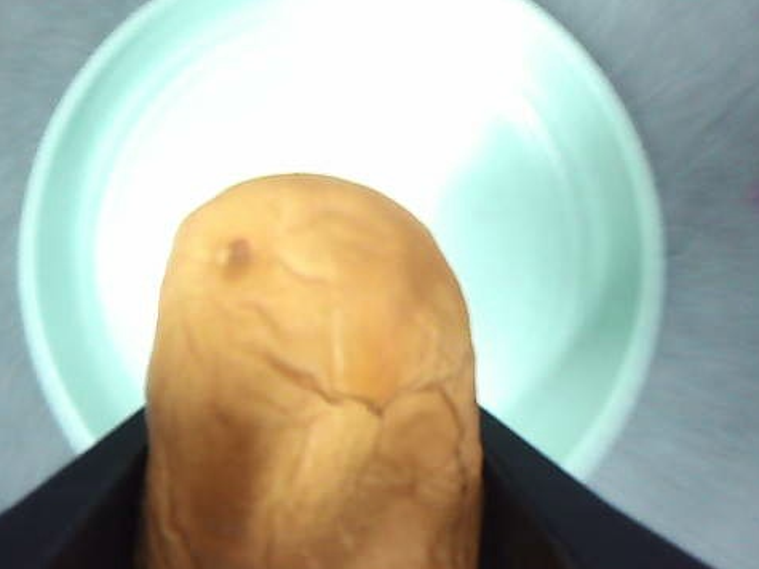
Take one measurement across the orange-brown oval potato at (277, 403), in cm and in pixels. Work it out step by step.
Actual size ≈ 4.3 cm
Endpoints: (147, 403), (475, 403)
Size in pixels = 475 - 147 = 328 px
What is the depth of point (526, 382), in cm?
24.1
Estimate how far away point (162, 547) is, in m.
0.089
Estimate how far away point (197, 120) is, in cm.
25.0
